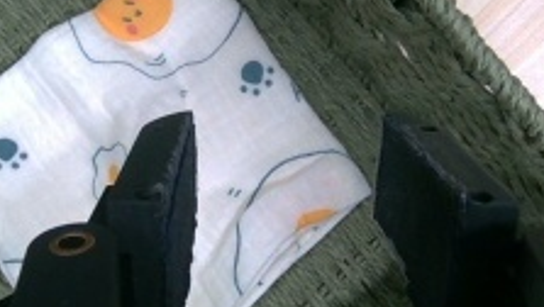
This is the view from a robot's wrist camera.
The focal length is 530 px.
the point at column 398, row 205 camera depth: 4 in
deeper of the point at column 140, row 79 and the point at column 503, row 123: the point at column 140, row 79
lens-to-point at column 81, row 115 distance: 9 in
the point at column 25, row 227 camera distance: 9 in
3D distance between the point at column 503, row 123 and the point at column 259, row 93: 4 in
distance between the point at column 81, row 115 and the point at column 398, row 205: 7 in
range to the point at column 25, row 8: 9 in
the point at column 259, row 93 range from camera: 9 in
